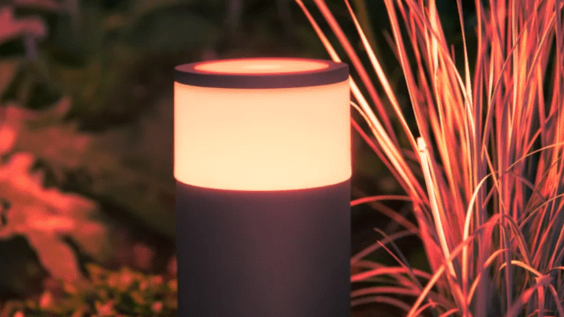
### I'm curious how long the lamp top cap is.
approximately 12.4 cm

